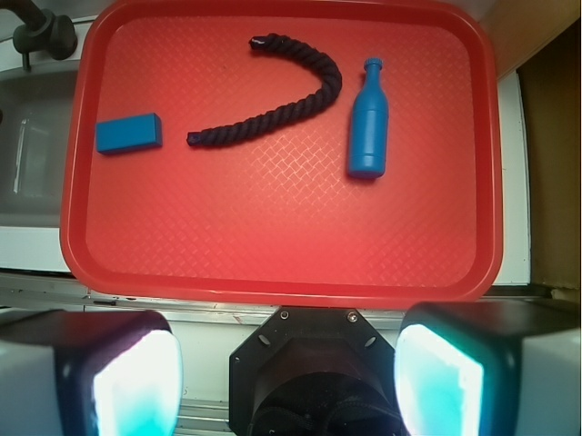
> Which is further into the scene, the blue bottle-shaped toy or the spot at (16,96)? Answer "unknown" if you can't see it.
The spot at (16,96), it's more distant.
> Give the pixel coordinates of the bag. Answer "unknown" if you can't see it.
unknown
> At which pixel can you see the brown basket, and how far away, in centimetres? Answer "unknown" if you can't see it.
unknown
